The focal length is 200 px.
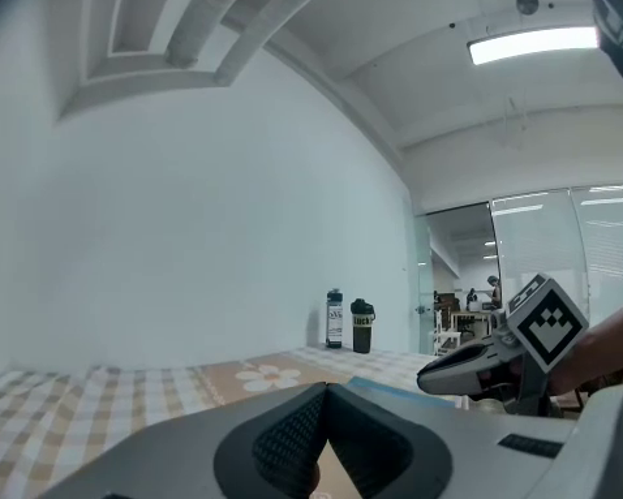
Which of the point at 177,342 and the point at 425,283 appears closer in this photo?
the point at 177,342

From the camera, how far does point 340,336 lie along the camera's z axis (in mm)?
783

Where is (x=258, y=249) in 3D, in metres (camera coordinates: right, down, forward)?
(-0.197, -0.002, 0.730)

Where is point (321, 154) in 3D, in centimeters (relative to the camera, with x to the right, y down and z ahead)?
(5.0, -55.6, 111.8)

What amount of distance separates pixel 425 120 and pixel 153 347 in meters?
3.461

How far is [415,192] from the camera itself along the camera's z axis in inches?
98.90

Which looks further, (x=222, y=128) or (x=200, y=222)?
(x=222, y=128)

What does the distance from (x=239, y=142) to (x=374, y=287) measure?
44.15 inches

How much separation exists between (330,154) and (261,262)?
83.7 cm

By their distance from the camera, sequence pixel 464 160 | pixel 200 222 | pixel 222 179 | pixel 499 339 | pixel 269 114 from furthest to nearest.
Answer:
1. pixel 464 160
2. pixel 269 114
3. pixel 222 179
4. pixel 200 222
5. pixel 499 339

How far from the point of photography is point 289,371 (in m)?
0.494

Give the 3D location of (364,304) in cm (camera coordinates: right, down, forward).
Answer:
(20.4, 21.0, 72.0)

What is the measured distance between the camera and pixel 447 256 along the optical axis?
12.819 feet

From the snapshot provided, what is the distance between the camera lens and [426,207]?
241.1 cm

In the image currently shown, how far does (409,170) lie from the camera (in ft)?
8.621

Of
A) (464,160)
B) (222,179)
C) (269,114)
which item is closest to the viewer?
(222,179)

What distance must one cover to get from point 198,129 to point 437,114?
117.18 inches

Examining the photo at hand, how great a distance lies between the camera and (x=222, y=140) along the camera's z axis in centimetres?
70.4

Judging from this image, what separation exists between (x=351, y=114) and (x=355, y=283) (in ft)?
5.722

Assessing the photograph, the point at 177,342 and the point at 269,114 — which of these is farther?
the point at 269,114

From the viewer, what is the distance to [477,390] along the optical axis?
133mm

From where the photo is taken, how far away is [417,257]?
2063 millimetres

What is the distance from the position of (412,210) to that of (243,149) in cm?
207.8
